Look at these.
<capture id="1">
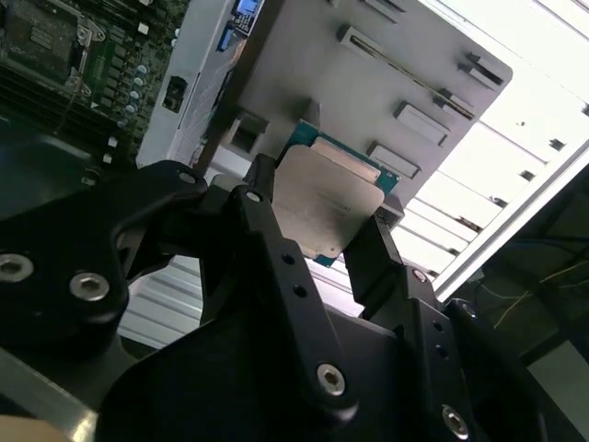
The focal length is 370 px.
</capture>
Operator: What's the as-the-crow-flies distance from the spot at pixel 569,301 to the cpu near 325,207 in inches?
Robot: 71.8
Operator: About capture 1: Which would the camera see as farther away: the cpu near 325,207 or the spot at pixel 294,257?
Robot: cpu near 325,207
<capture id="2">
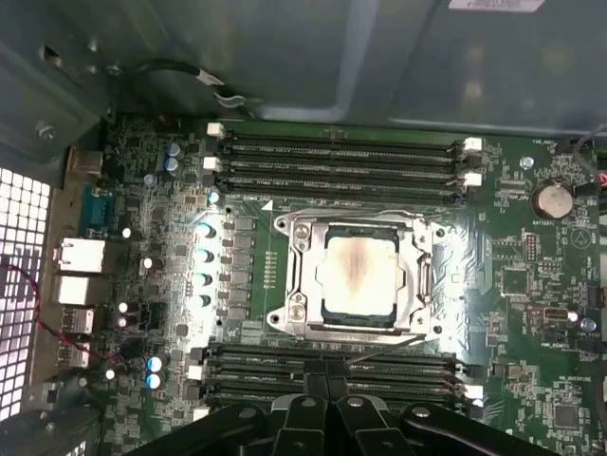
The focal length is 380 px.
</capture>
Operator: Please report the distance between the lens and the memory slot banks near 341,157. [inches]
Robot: 9.0
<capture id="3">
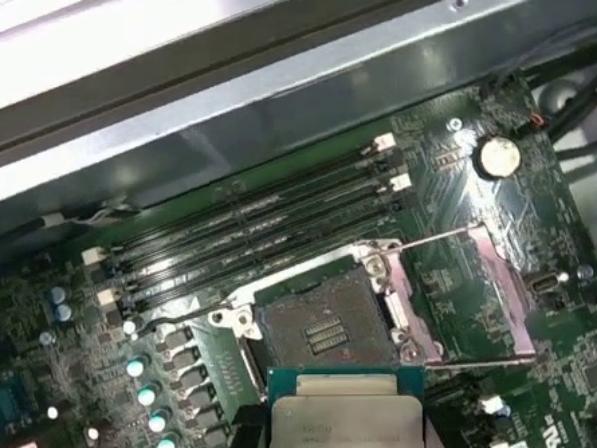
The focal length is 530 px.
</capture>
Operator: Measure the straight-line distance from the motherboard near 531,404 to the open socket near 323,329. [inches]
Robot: 4.5
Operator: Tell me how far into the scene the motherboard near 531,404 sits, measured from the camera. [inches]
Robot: 10.5
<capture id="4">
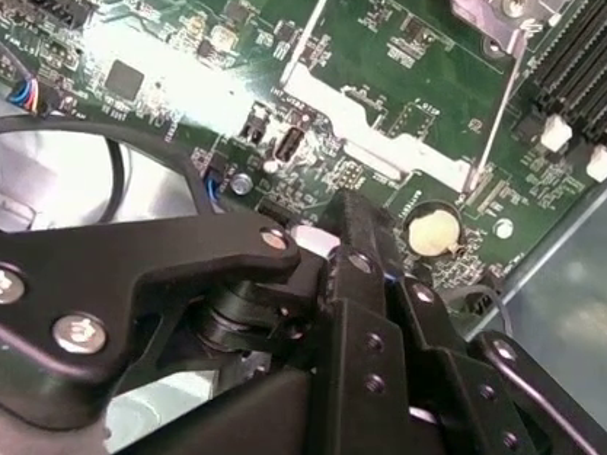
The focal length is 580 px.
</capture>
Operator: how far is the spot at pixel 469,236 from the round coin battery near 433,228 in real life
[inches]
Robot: 0.7
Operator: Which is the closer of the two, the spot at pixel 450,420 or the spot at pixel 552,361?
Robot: spot at pixel 450,420
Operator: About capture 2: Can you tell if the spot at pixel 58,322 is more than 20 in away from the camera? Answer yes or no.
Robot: no
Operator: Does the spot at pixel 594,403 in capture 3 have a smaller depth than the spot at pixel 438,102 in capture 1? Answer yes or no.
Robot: yes
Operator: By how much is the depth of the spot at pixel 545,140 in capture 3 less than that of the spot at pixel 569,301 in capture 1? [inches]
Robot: 49.0
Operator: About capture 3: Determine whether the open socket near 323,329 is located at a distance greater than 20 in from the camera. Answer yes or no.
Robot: no
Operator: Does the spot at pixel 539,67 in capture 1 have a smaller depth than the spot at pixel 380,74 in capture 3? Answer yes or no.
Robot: no
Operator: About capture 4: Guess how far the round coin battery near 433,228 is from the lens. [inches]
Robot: 8.6
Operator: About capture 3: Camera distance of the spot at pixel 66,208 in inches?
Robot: 8.8
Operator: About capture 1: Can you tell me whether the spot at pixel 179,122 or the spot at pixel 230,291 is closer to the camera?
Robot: spot at pixel 230,291
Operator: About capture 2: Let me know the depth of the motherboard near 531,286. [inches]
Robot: 8.7
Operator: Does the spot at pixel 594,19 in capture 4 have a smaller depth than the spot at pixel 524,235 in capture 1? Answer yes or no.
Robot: yes
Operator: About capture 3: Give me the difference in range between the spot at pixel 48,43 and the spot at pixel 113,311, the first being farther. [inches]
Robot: 1.7
